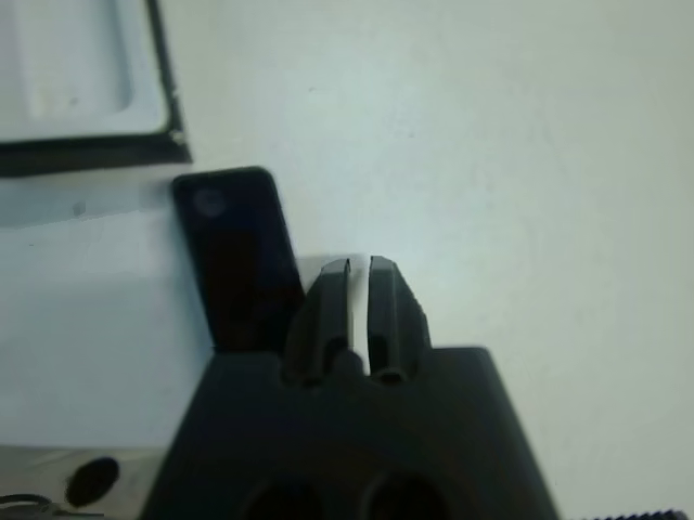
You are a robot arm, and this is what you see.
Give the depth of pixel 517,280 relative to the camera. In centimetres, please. I'd say 15.1 cm.
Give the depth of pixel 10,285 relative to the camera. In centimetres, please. I'd say 8.4 cm.
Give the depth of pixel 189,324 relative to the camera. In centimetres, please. I'd say 10.1 cm.
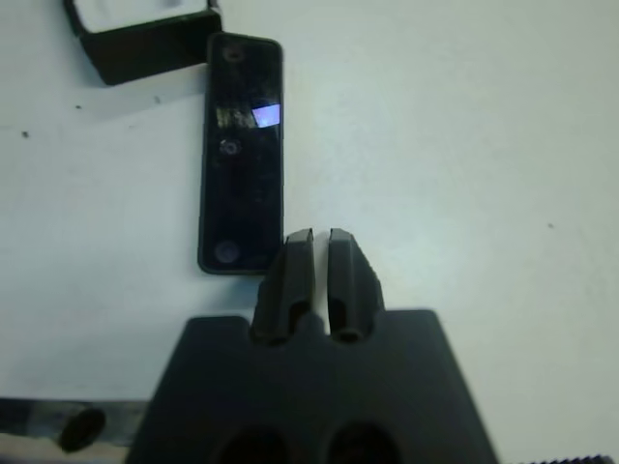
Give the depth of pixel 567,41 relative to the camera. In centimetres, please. I'd say 16.8 cm.
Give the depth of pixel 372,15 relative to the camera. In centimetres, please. I'd say 14.0 cm.
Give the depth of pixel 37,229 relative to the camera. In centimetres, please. I'd say 9.7 cm.
